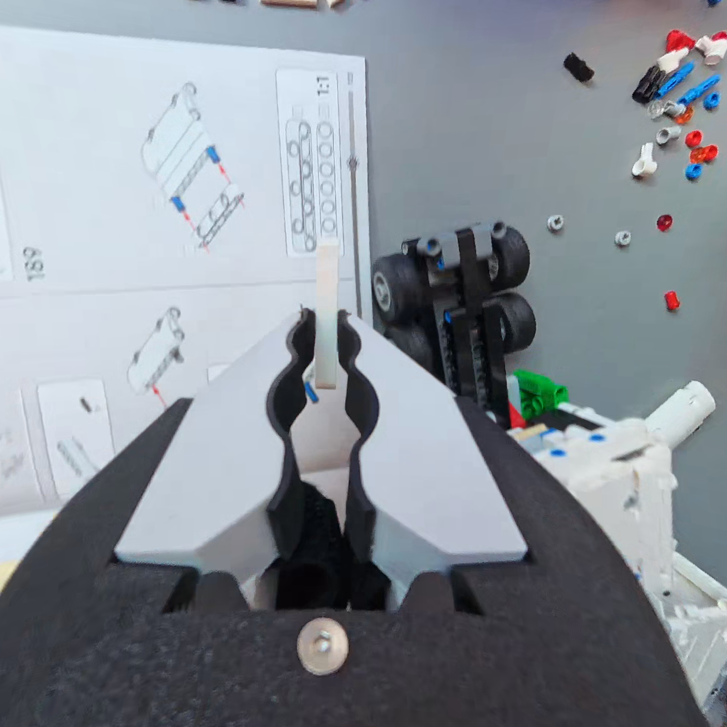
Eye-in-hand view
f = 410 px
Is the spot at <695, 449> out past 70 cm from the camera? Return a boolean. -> False
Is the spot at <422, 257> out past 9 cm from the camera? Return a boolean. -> True
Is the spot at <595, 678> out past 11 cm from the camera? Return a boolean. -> False
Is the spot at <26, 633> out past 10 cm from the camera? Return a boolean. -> False
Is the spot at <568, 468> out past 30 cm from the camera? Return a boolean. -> False
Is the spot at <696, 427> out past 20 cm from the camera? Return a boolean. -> True
